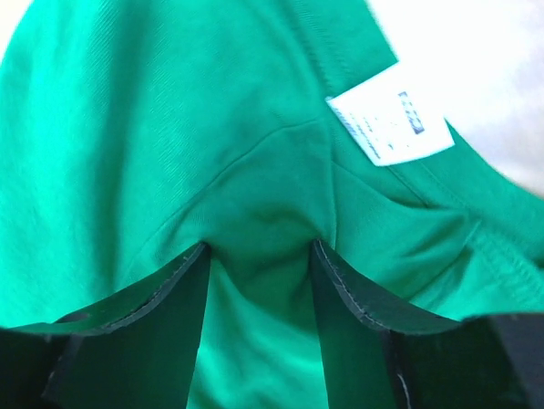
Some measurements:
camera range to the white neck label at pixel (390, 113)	12.7 cm
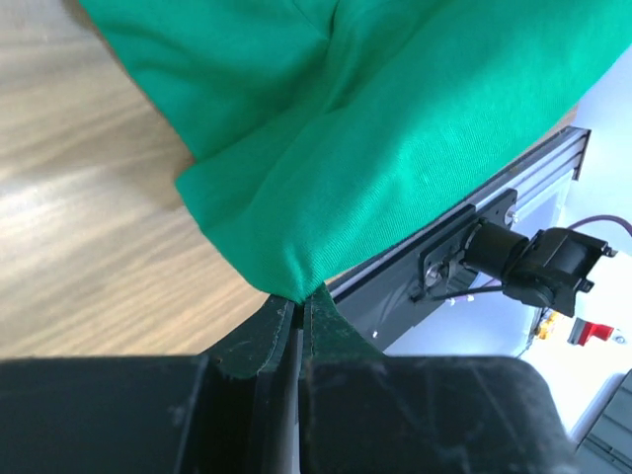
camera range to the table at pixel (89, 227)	21.0 cm
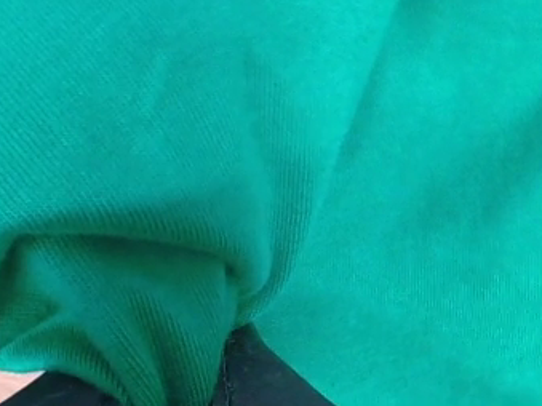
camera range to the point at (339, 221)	15.8 cm
